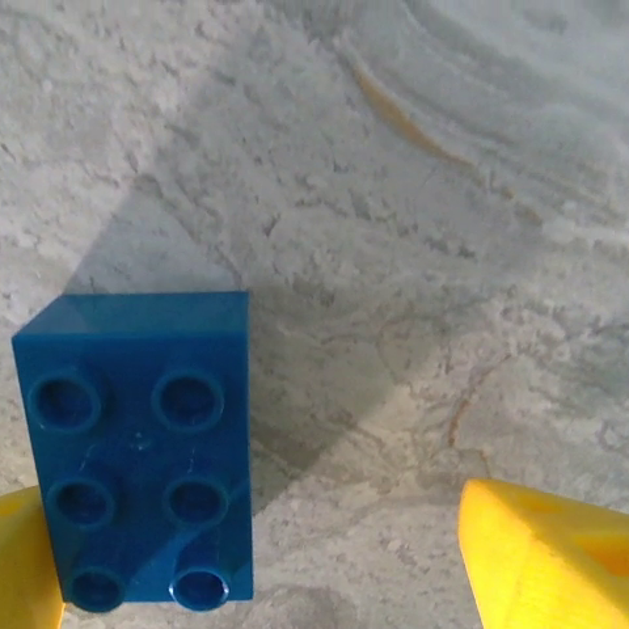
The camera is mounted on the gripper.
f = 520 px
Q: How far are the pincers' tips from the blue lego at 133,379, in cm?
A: 3.9 centimeters.
